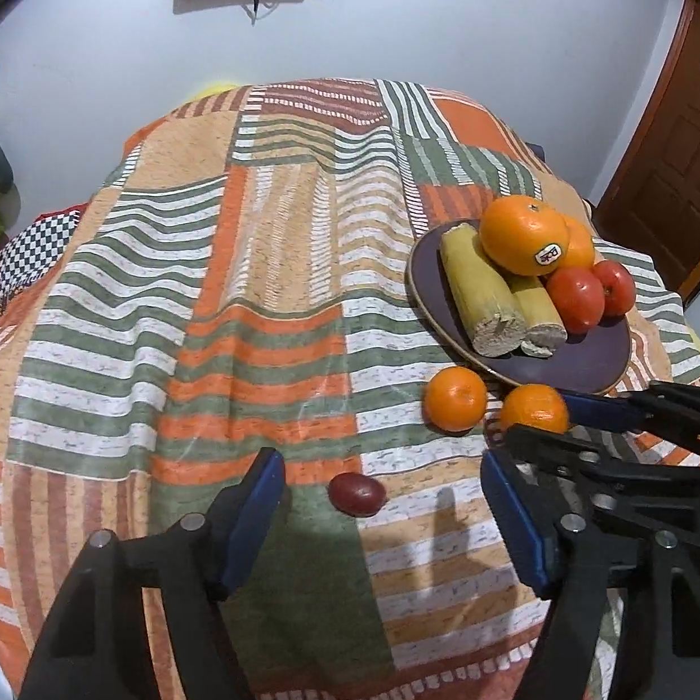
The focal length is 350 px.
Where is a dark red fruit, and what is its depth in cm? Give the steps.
Position in the image: (353, 494)
Opposite edges: (328, 485), (383, 504)
Size in pixels = √((383 − 328)² + (504 − 485)²) = 58 px
Physical size ≈ 2.7 cm
Distance from the camera = focal length × physical size ÷ size in pixels = 350 × 2.7 ÷ 58 = 16.3 cm
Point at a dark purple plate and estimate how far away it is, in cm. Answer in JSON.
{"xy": [591, 362], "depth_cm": 22.7}
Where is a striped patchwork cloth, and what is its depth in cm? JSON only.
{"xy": [225, 306], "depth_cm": 20.6}
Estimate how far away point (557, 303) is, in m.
0.229
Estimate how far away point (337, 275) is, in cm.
23.6
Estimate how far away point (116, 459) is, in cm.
14.0
